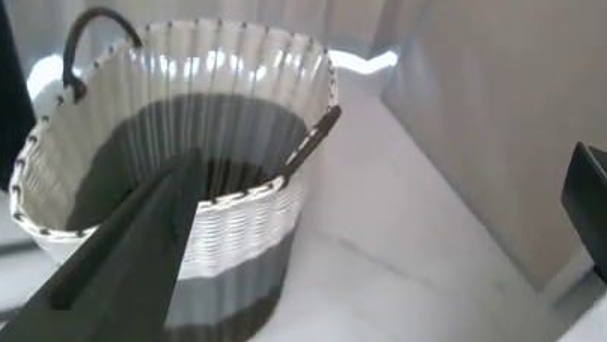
Depth-wise, of the spot at <223, 137> and the spot at <276, 247>, the nearer is the spot at <276, 247>.
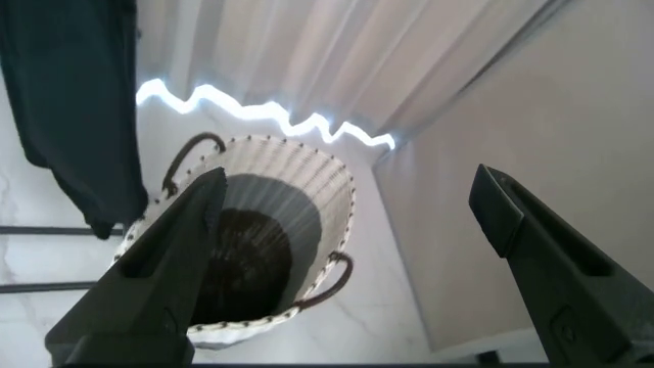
Depth-wise, of the spot at <418, 54> and the spot at <374, 195>, the nearer is the spot at <418, 54>.
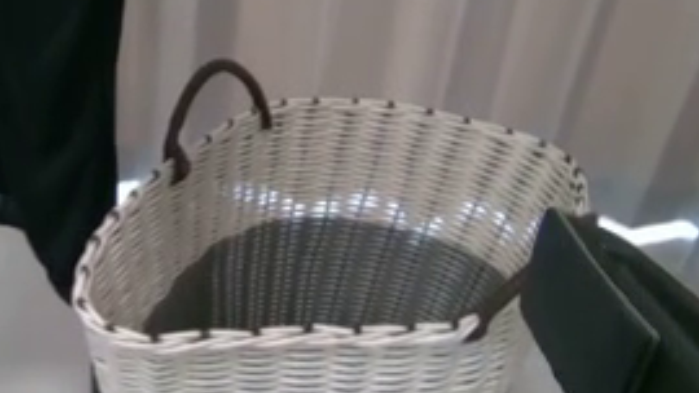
Depth-wise, of the spot at <306, 288> and the spot at <159, 267>, the nearer is the spot at <159, 267>.
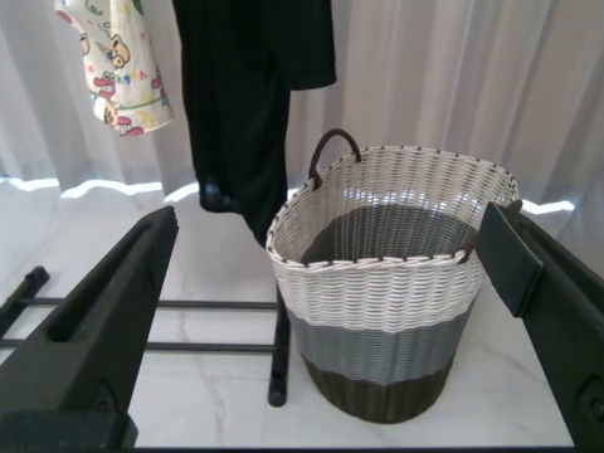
Depth-wise, of the spot at <391, 359> and the spot at <93, 219>, the nearer is the spot at <391, 359>.
